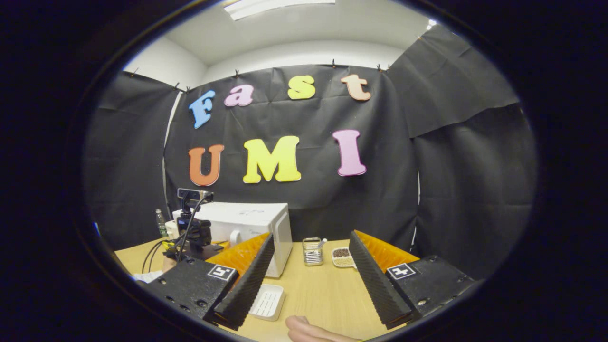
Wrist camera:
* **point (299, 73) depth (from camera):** 941 millimetres
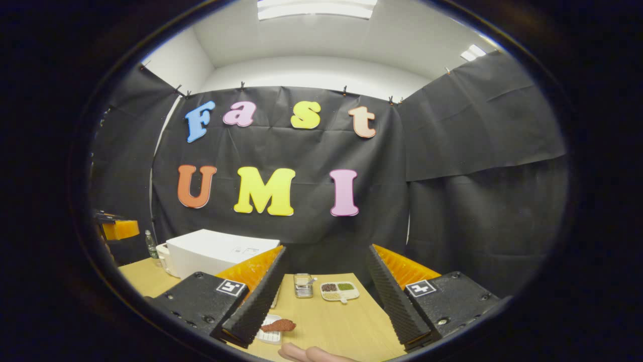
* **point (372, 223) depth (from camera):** 925 millimetres
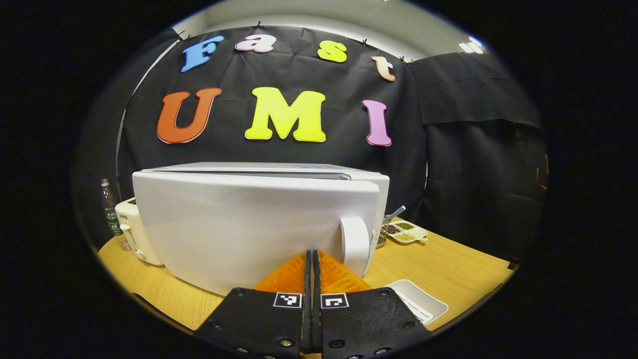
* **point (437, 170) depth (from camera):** 756 millimetres
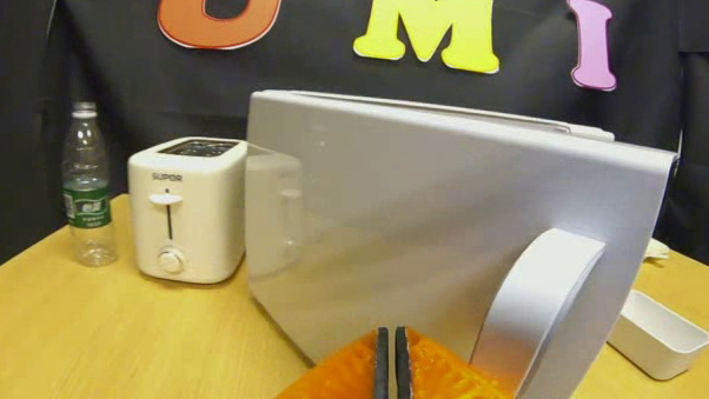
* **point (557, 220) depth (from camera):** 116 millimetres
